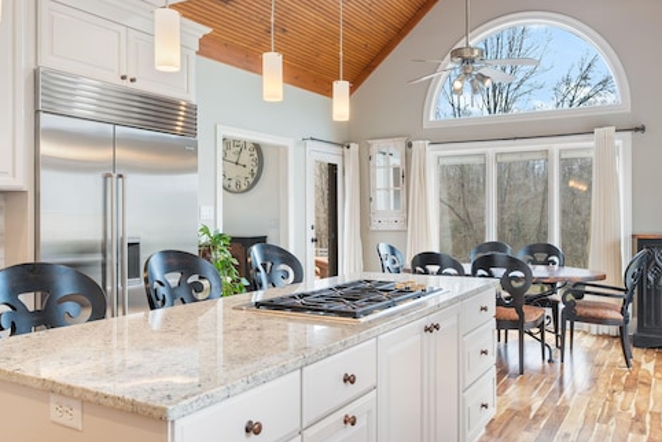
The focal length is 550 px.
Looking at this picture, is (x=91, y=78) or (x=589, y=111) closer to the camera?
(x=91, y=78)

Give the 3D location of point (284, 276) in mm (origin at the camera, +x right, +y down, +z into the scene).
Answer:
(-262, 319, 3205)

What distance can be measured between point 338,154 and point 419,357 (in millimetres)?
5101

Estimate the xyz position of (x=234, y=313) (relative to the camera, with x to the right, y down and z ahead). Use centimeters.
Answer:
(-35, 34, 205)

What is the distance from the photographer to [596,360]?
15.1ft

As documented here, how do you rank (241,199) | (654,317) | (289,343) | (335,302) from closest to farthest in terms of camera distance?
(289,343) < (335,302) < (654,317) < (241,199)

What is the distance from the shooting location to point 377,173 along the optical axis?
23.0 ft

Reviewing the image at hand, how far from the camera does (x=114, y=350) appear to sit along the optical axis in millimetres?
1523

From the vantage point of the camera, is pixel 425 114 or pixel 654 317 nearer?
pixel 654 317

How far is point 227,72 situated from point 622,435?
4.37 m

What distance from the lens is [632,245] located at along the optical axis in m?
5.46

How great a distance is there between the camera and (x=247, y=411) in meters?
1.28

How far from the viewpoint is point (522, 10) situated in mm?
6021

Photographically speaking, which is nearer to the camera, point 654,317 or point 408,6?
point 654,317

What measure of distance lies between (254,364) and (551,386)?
323 cm

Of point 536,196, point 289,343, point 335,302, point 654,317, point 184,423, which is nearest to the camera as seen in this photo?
point 184,423

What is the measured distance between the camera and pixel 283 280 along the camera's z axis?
10.5 ft

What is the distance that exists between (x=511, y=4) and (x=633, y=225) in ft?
9.03

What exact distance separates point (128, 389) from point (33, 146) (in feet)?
8.15

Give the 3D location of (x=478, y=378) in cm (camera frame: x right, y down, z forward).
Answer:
(76, 81, 281)

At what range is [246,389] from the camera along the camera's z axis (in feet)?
4.16

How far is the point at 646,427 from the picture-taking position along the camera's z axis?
3.12 m

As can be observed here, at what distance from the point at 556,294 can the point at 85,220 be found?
389 cm
